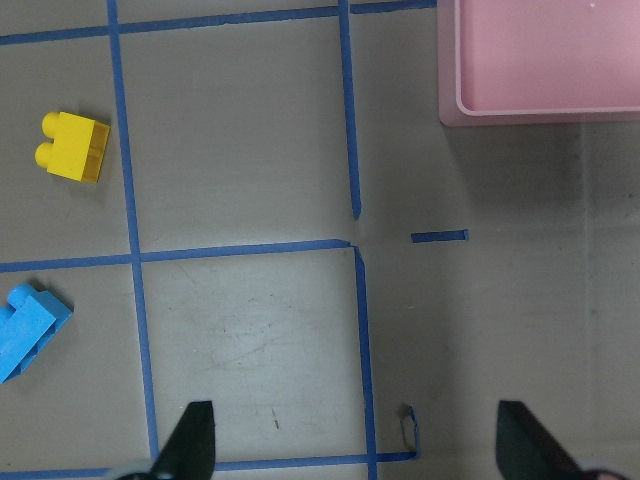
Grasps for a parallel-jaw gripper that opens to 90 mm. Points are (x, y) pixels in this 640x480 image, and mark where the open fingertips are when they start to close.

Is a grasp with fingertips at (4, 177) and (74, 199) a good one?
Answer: No

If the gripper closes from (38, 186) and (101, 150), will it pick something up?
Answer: No

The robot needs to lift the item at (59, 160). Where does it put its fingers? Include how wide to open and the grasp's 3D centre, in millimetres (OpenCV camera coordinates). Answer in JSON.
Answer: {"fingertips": [[41, 137], [111, 157]], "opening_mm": 77, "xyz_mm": [-257, -99, 484]}

